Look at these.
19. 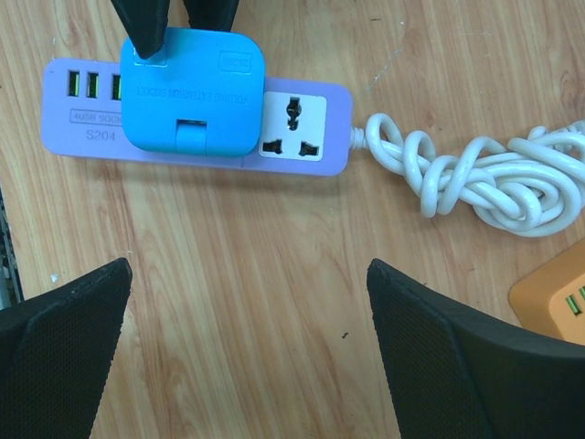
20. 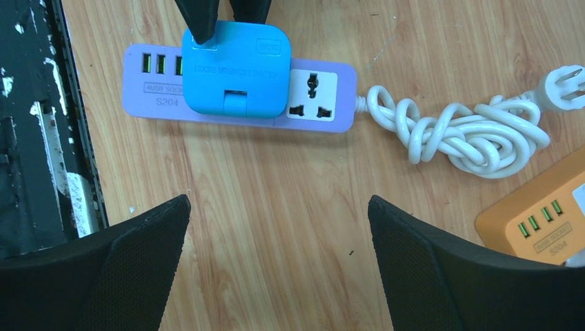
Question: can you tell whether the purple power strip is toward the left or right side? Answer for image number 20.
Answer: left

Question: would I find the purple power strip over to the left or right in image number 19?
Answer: left

